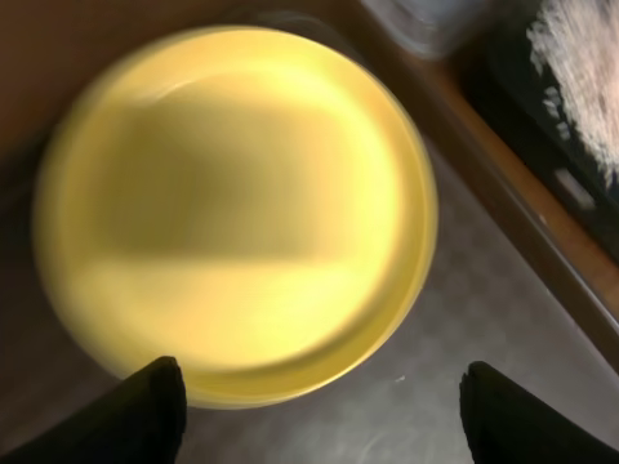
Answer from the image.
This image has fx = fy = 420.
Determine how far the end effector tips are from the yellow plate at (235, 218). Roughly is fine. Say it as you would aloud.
One hundred thirty-eight millimetres.
